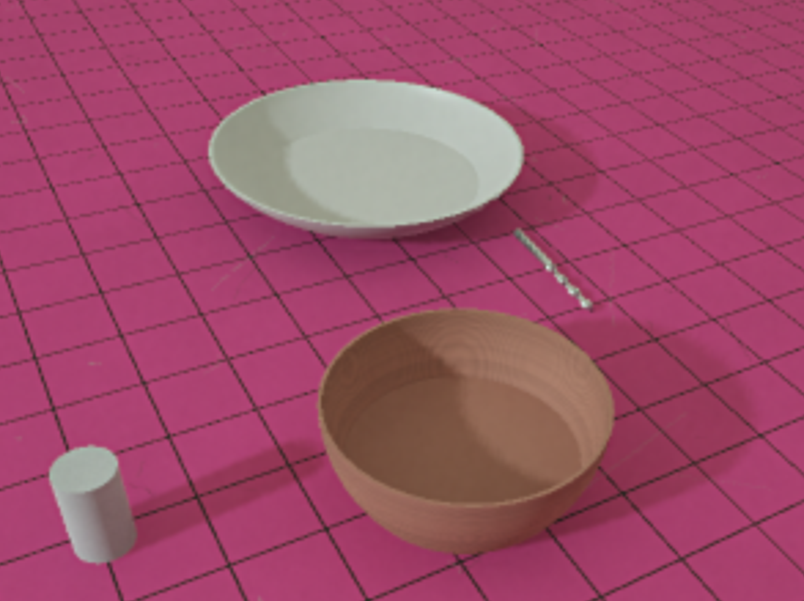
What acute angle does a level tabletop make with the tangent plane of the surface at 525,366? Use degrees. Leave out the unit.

72

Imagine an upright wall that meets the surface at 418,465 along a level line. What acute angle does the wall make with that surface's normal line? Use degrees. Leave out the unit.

0

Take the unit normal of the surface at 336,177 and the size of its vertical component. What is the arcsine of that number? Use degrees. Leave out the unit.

90

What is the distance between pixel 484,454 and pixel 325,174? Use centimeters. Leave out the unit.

17.4

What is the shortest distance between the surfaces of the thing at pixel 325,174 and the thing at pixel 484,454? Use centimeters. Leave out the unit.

6.3

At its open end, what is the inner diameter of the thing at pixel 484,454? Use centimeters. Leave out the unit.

7.8

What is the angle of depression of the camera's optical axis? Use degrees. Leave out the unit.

36

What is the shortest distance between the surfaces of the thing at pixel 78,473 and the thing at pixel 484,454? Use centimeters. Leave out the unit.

5.0

